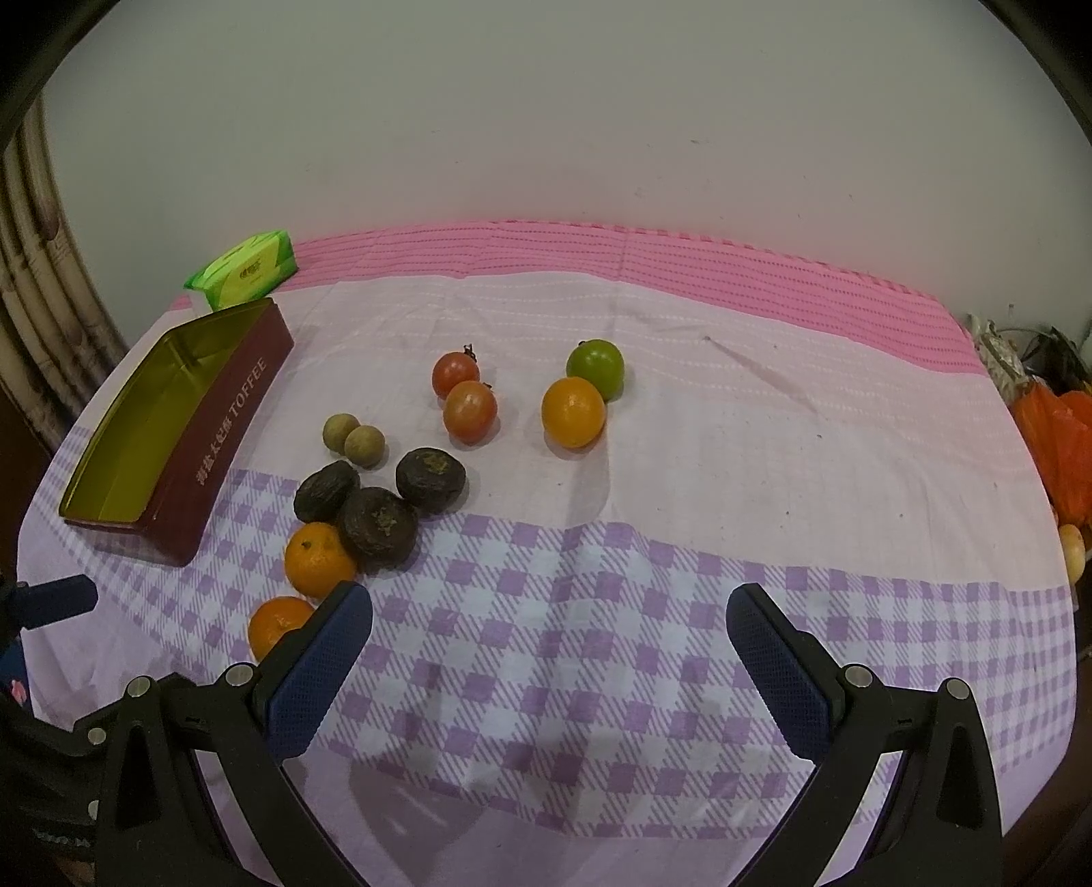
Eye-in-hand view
**Which side of the green tissue pack is the green fruit at (597, 361) on in the image, left or right?
Options: right | left**
right

**Would a 4 centimeters gap between the fingers be too small for the red tomato at (471, 404)?
Options: No | Yes**
No

**For reaching the red tomato at (471, 404), does the green tissue pack go up or down in the picture?
Options: down | up**
down

